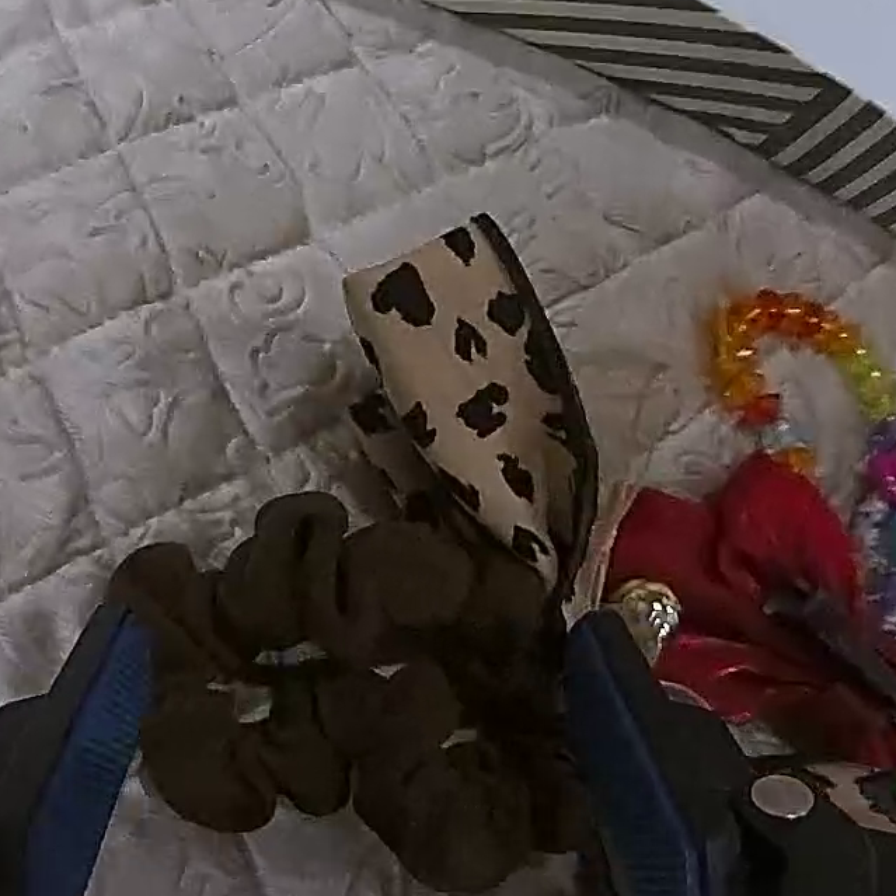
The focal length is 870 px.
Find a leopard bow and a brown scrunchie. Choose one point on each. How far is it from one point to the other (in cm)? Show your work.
Leopard bow: at (478, 376), depth ~ 12.3 cm
Brown scrunchie: at (352, 698), depth ~ 11.2 cm
Difference across the image ~ 4.7 cm
Depth difference = 12.3 - 11.2 = 1.1 cm
Total distance = sqrt(difference across the image**2 + depth difference**2) = sqrt(4.7**2 + 1.1**2) = 4.8 cm
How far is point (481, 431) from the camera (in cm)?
12.4
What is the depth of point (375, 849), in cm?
13.2
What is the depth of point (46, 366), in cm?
14.6
